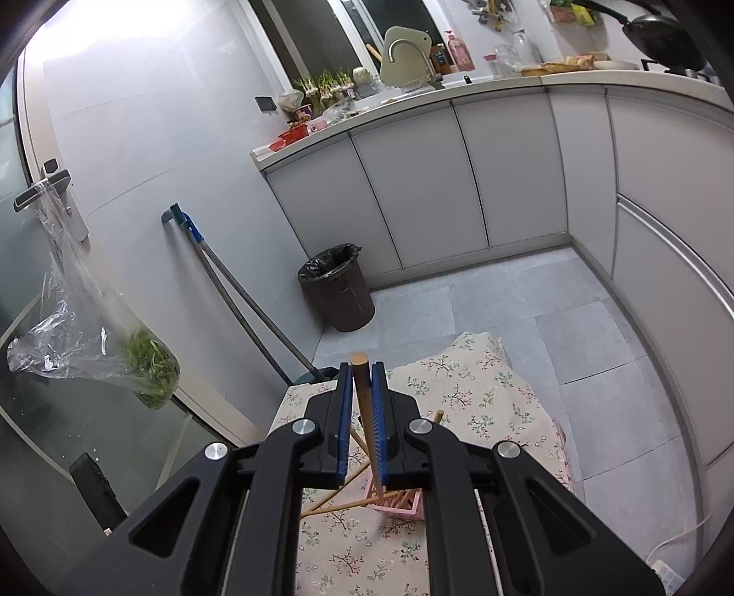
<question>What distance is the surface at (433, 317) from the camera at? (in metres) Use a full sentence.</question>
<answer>Along the camera's viewing axis, the surface at (433, 317) is 1.090 metres out.</answer>
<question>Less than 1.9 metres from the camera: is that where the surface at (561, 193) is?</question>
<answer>yes</answer>
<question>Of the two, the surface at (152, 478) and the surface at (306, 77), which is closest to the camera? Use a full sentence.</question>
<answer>Between the surface at (152, 478) and the surface at (306, 77), the one that comes first in depth is the surface at (152, 478).</answer>
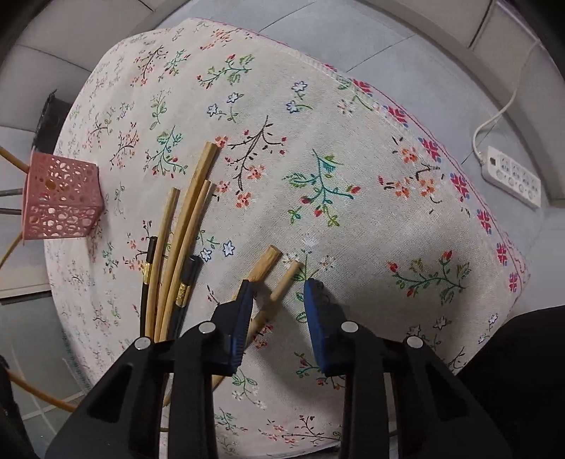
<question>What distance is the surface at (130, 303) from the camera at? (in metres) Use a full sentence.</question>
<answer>Along the camera's viewing axis, the surface at (130, 303) is 0.171 metres out.</answer>
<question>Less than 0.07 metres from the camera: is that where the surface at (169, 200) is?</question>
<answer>no</answer>
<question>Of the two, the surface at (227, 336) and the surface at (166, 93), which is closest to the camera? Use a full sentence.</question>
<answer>Between the surface at (227, 336) and the surface at (166, 93), the one that comes first in depth is the surface at (227, 336).</answer>
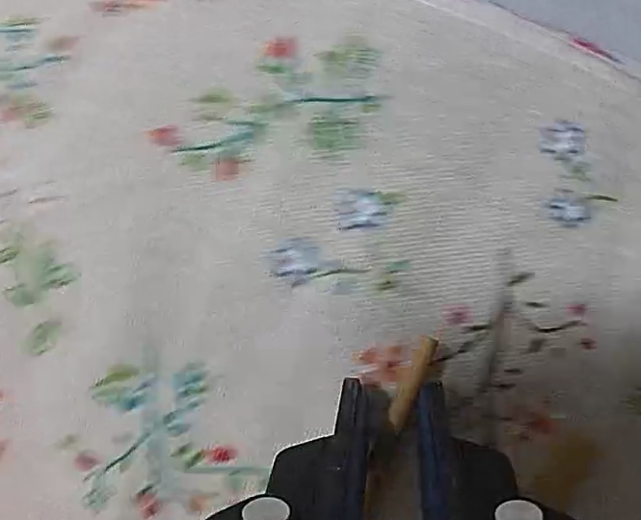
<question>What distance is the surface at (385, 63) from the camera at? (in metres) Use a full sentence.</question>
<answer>Along the camera's viewing axis, the surface at (385, 63) is 0.131 metres out.</answer>
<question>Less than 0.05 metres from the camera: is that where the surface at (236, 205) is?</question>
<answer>no</answer>
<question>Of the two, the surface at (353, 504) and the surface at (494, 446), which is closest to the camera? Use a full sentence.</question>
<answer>Between the surface at (353, 504) and the surface at (494, 446), the one that comes first in depth is the surface at (353, 504).</answer>
